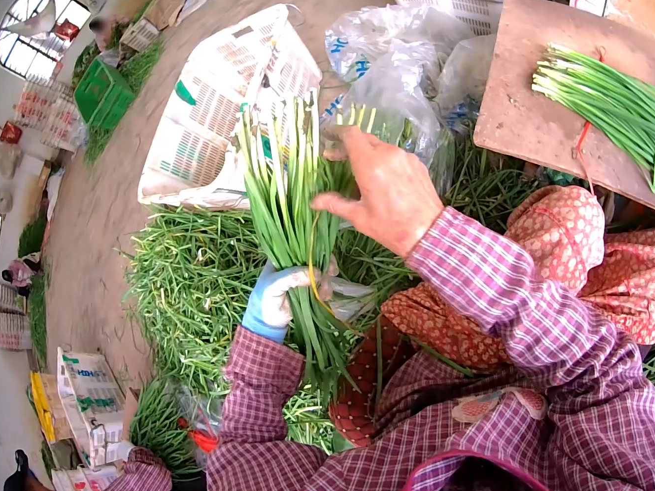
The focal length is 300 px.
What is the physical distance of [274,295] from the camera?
1.101 feet

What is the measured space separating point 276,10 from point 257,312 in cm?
88.0

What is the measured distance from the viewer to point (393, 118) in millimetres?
553

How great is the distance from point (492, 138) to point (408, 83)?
0.167 m

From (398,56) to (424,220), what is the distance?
1.368 feet

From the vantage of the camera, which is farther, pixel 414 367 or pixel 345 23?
pixel 345 23

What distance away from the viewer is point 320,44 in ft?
3.436

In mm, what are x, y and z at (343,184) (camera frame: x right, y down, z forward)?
(15, -59, 293)

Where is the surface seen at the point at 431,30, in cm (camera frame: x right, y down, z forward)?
(28.9, -64.3, 69.9)

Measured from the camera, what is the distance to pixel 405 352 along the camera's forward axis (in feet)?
1.597

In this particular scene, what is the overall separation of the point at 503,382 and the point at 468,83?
645 millimetres

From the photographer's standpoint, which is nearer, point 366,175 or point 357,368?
point 366,175

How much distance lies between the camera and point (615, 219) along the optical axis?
0.515 metres

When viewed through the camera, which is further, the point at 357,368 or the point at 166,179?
the point at 166,179

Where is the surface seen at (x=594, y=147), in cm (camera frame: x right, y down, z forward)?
(37.9, -14.3, 29.2)

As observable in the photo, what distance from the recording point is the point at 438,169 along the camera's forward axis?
0.680 meters

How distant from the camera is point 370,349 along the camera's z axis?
496 millimetres

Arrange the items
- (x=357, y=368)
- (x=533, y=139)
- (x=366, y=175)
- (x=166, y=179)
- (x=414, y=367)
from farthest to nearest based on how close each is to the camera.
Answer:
(x=166, y=179)
(x=357, y=368)
(x=414, y=367)
(x=533, y=139)
(x=366, y=175)

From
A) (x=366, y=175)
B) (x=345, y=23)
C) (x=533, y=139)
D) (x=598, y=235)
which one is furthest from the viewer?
(x=345, y=23)

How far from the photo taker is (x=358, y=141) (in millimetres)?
240

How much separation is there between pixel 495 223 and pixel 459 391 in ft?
1.372

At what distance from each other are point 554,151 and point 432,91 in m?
0.557

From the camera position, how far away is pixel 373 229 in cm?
25.1
